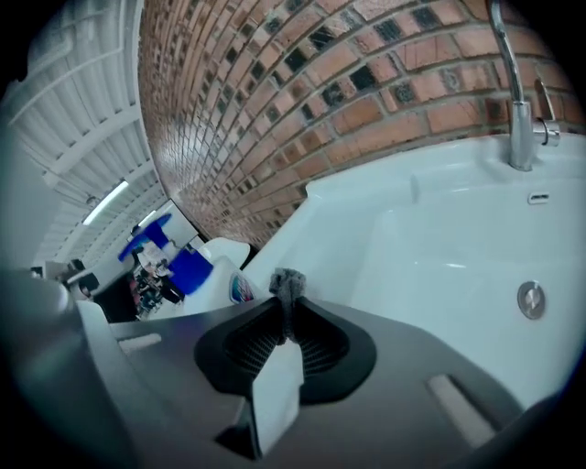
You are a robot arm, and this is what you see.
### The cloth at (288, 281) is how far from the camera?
11.3 centimeters.

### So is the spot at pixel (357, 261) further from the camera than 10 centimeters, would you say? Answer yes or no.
Yes.

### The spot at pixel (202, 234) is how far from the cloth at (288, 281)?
314.2 centimeters.

